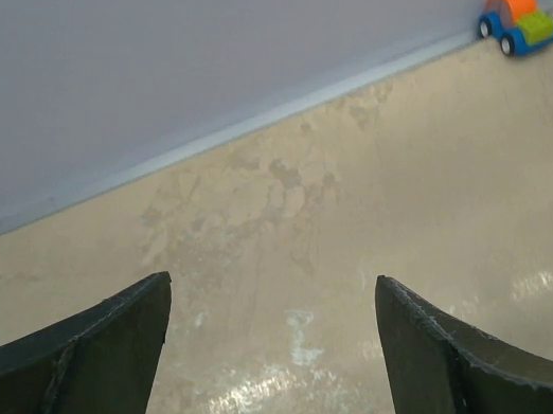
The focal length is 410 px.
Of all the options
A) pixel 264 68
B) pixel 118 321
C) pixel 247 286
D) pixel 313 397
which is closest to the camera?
pixel 118 321

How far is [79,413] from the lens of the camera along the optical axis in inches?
3.33

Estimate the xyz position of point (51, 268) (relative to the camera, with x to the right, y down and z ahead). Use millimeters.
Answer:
(-283, 78, 528)

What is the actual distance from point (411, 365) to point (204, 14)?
413mm

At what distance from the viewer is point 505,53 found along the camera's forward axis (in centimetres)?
51.4

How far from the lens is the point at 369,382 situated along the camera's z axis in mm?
406

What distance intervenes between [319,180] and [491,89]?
244mm

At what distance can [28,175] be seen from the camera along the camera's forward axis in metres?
0.537

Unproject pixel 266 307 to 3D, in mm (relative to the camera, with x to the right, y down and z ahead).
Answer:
(-11, 111, 455)

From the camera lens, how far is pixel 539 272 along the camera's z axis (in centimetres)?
41.2

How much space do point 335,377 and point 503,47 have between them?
45.4cm

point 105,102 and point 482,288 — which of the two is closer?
point 482,288

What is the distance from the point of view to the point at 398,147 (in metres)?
0.498

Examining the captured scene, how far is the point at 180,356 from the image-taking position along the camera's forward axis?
45.3 cm

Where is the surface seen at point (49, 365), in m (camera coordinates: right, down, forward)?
(-0.040, 0.028, 0.074)

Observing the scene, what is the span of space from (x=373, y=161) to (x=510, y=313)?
22.3 centimetres

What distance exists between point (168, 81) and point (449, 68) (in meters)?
0.353

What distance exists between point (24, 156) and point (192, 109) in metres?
0.208

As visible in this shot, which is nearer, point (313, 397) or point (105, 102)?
point (313, 397)

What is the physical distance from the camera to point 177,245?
19.93 inches

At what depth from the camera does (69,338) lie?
8.6cm

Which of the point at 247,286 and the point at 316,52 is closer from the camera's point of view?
the point at 247,286

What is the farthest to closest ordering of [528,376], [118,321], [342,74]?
[342,74] → [118,321] → [528,376]
